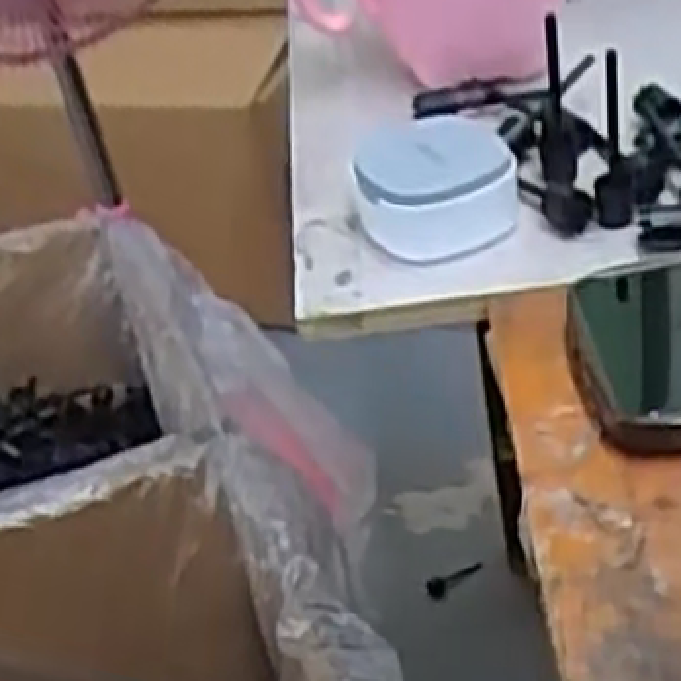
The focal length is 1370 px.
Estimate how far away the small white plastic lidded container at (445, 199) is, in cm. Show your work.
Edges: (353, 190), (517, 190)
Real size ≈ 5.8 cm
Apparent size = 517 - 353 = 164 px
Distance = focal length · real size / apparent size = 1370 · 5.8 / 164 = 48.5 cm
